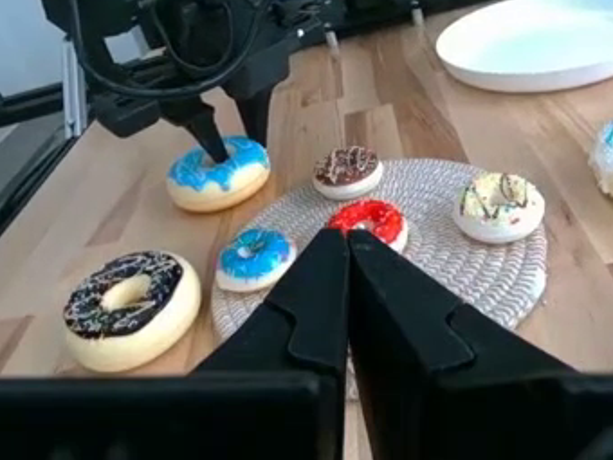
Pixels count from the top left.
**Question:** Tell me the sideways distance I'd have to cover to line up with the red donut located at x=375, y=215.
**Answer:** Right by 1.4 inches

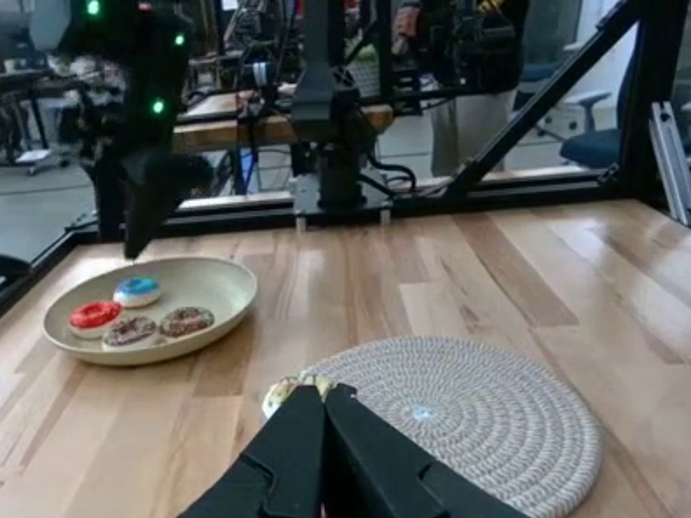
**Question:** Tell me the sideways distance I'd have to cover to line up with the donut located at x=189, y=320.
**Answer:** Left by 3.5 inches

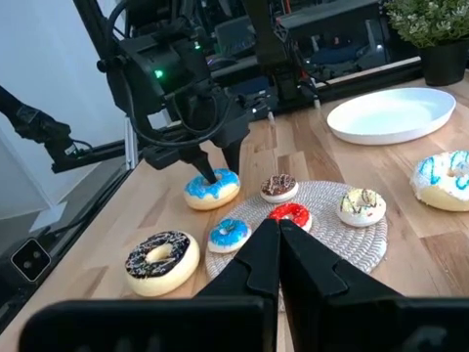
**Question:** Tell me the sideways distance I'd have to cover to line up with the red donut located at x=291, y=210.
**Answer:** Right by 1.3 inches

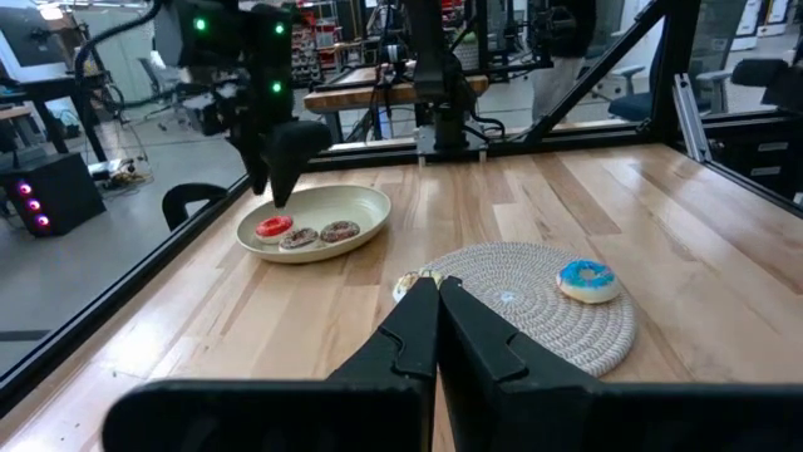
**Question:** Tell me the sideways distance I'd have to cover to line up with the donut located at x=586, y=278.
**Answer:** Right by 5.8 inches

